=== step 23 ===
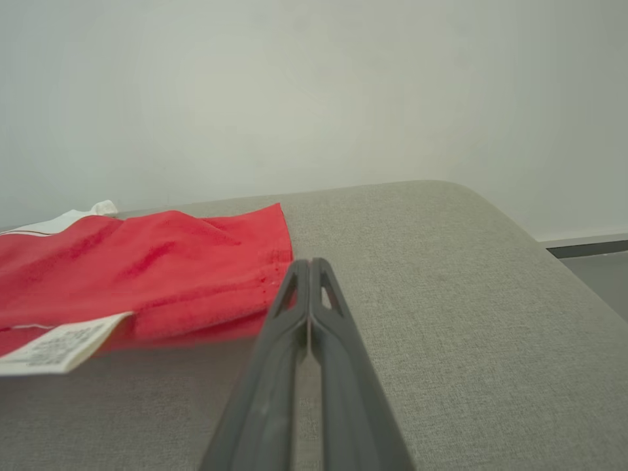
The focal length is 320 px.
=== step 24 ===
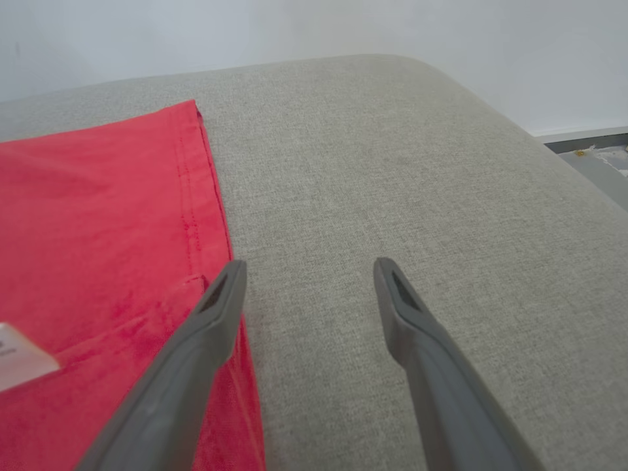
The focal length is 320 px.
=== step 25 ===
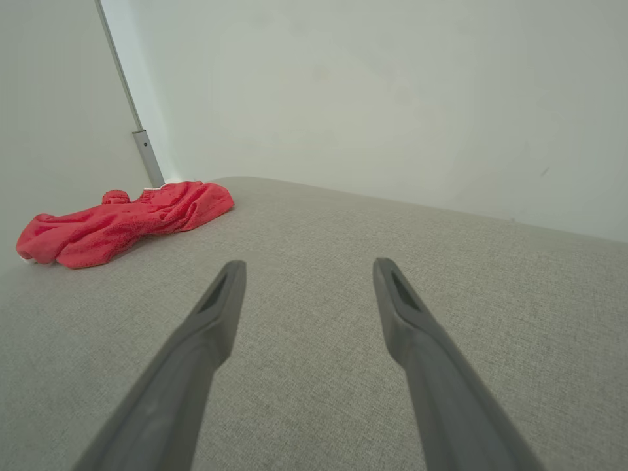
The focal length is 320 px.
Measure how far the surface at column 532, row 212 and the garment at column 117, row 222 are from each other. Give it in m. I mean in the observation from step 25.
0.577 m
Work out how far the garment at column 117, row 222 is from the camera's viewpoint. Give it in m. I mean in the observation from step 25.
0.342 m
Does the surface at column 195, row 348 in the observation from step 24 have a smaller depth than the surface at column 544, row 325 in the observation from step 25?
yes
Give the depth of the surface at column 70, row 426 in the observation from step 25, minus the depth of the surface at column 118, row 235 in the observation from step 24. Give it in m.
0.044 m
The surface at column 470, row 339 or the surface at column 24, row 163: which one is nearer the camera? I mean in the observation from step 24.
the surface at column 470, row 339
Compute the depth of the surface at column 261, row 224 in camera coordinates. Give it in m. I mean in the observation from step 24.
0.155 m
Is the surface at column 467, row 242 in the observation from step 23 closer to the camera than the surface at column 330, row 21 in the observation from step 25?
yes
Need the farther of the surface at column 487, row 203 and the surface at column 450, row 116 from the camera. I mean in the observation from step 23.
the surface at column 450, row 116
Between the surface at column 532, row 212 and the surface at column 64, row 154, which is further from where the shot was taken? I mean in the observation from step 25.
the surface at column 64, row 154
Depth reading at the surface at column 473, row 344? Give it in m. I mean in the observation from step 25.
0.187 m
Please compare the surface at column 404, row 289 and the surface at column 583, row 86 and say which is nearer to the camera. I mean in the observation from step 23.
the surface at column 404, row 289
